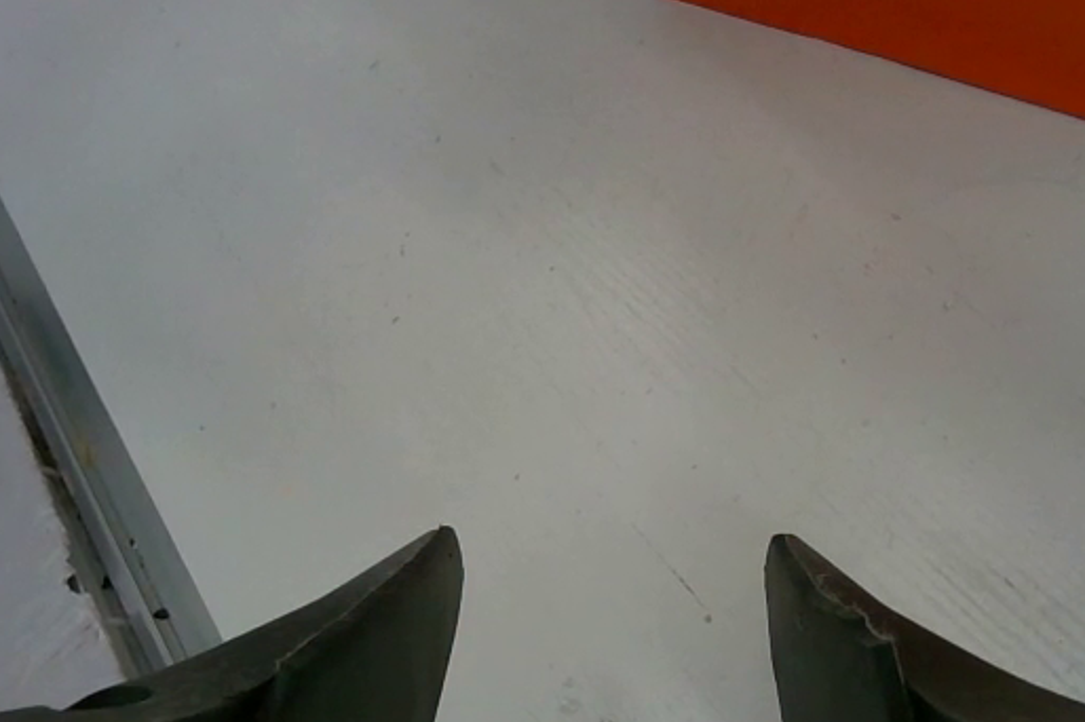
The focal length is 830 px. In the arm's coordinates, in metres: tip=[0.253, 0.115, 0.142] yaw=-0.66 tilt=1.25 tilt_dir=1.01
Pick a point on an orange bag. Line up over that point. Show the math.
Orange bag: pixel (1075, 28)
Spot straight below the gripper: (739, 647)
Error right in the picture: about 0.118 m
Error up in the picture: about 0.177 m
Picture right, in the arm's axes = (cos(yaw), sin(yaw)) = (cos(-0.66), sin(-0.66)) = (0.790, -0.613)
Picture up, in the arm's axes = (-sin(yaw), cos(yaw)) = (0.613, 0.790)
Move = error right * picture right + error up * picture up = 0.118 * (0.790, -0.613) + 0.177 * (0.613, 0.790) = (0.202, 0.067) m
New position = tip + move = (0.253, 0.115) + (0.202, 0.067) = (0.455, 0.182) m
Distance to move = sqrt(0.202^2 + 0.067^2) = 0.213 m
Already lined up (within 0.02 m)? 0.213 >= 0.02, so no
